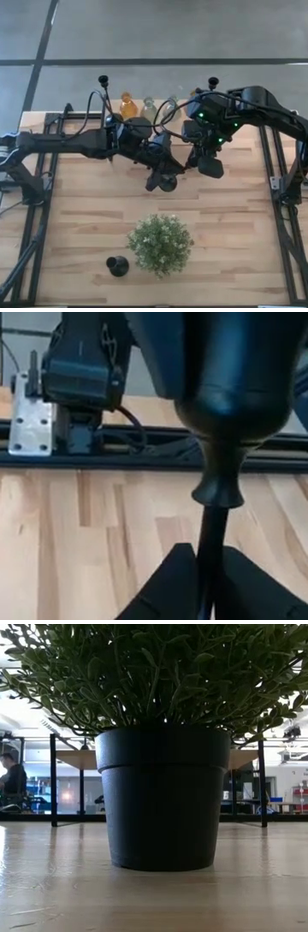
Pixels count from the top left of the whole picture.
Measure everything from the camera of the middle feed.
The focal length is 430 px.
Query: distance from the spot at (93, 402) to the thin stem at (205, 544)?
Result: ~380 millimeters
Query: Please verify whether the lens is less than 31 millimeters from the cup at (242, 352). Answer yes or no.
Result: no
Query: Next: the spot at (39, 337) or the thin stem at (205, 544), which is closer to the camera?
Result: the thin stem at (205, 544)
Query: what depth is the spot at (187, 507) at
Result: ~531 millimeters
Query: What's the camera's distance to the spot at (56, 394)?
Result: ~447 millimeters
